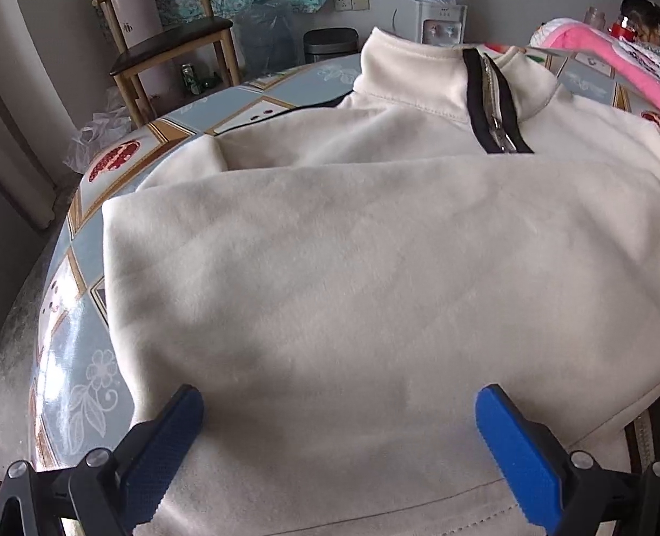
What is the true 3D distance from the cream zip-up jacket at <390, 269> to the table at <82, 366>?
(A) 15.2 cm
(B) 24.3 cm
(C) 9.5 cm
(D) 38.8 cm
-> (A) 15.2 cm
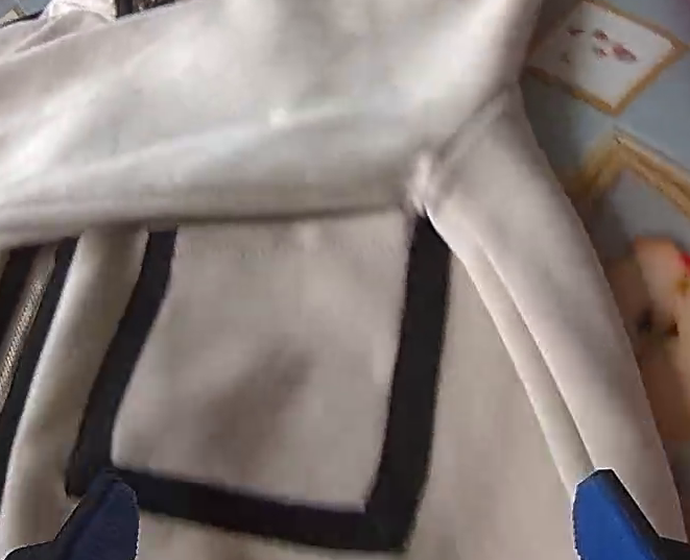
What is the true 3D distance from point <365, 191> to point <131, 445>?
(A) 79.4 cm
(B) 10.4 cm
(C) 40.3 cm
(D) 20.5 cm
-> (B) 10.4 cm
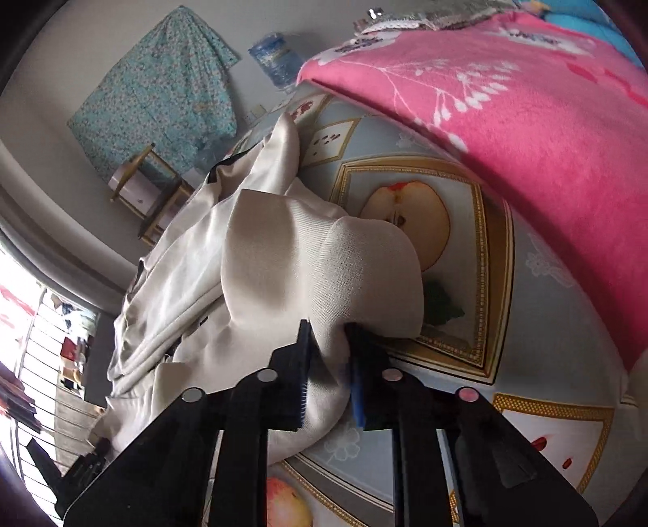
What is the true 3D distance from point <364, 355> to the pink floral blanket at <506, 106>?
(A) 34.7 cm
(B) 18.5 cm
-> (B) 18.5 cm
